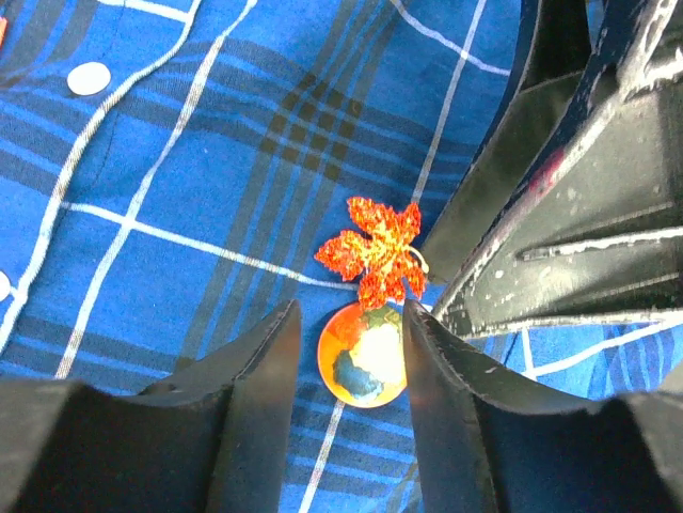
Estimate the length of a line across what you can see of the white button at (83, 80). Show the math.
True span ≈ 1.3 cm
Opposite edges: (69, 88), (107, 69)
Span in pixels = √((107 − 69)² + (88 − 69)²) = 42 px
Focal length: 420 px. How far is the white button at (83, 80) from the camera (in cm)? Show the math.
Distance = focal length × true span ÷ span in pixels = 420 × 1.3 ÷ 42 = 13.0 cm
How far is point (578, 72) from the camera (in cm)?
13.7
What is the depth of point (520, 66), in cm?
14.4
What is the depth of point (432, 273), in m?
0.168
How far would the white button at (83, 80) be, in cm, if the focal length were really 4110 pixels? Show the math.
Distance = focal length × true span ÷ span in pixels = 4110 × 1.3 ÷ 42 = 127.2 cm
